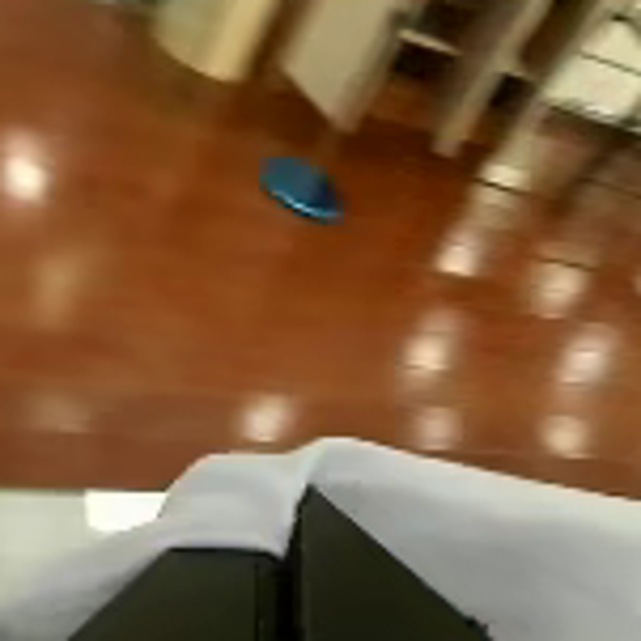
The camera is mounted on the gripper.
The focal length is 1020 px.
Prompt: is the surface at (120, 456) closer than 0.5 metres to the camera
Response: No.

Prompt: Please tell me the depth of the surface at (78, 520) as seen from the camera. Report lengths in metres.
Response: Approx. 0.809 metres.

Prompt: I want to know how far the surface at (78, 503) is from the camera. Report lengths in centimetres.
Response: Approx. 82.1 centimetres.

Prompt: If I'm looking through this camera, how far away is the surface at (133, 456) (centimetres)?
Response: Approx. 95.1 centimetres.

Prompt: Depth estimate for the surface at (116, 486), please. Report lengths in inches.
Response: Approx. 36.0 inches.

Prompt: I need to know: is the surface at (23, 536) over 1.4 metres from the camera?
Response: No.

